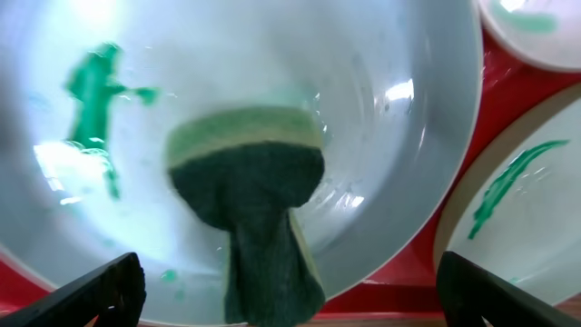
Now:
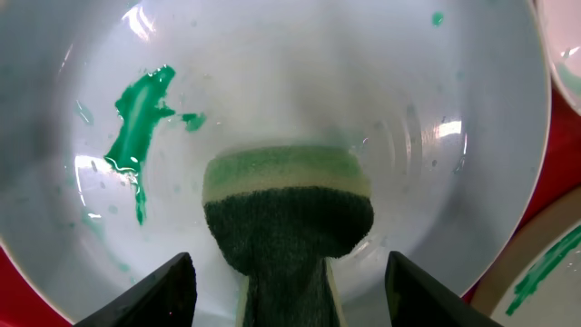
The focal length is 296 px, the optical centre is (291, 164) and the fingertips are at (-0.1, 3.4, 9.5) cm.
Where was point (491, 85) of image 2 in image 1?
[429, 26]
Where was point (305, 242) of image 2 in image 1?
[266, 195]
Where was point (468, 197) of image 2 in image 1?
[421, 136]
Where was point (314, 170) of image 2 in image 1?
[265, 127]
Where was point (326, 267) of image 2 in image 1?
[289, 217]
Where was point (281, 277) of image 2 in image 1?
[249, 229]
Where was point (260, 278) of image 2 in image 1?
[236, 231]
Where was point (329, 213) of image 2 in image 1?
[283, 166]
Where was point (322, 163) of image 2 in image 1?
[272, 120]
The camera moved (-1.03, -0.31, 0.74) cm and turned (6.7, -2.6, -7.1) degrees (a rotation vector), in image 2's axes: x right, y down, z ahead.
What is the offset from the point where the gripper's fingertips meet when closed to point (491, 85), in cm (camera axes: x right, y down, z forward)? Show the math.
Same point in image 1: (429, 26)
Lens distortion: small
Corrected for the turn = (429, 26) rotated by (-6.7, 2.6, 7.1) degrees = (453, 82)
Disparity in x = 453 − 491 = -38 px
Pixels from centre = 453 − 291 = 162 px
Depth = (focal length × move right − pixels from centre × move ahead) / disparity = (296 × (-1.03) − 162 × 0.74) / (-38) = (-304.88 − 119.88) / (-38) = -424.76 / (-38) = 11.2 cm
Right of the camera = (x − centre x) × depth / focal length = (491 − 291) × 11.2 / 296 = 7.6 cm
Down from the camera = (y − centre y) × depth / focal length = (85 − 164) × 11.2 / 296 = -3.0 cm
Offset = (right, down, depth) − fingertips = (7.6, -3.0, 11.2) − (-0.1, 3.4, 9.5) = (7.7, -6.4, 1.7) cm
Would the fingertips close on that exact spot? no
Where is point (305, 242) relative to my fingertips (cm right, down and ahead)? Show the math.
Same point in image 1: (266, 195)
Lens distortion: small
Corrected for the turn = (266, 195) rotated by (-6.7, 2.6, 7.1) degrees = (273, 228)
Disparity in x = 273 − 305 = -32 px
Pixels from centre = 273 − 291 = -18 px
Depth = (focal length × move right − pixels from centre × move ahead) / disparity = (296 × (-1.03) − (-18) × 0.74) / (-32) = (-304.88 − (-13.32)) / (-32) = -291.56 / (-32) = 9.1 cm
Right of the camera = (x − centre x) × depth / focal length = (305 − 291) × 9.1 / 296 = 0.4 cm
Down from the camera = (y − centre y) × depth / focal length = (242 − 164) × 9.1 / 296 = 2.4 cm
Offset = (right, down, depth) − fingertips = (0.4, 2.4, 9.1) − (-0.1, 3.4, 9.5) = (0.5, -1.0, -0.4) cm
Would the fingertips close on that exact spot? maybe
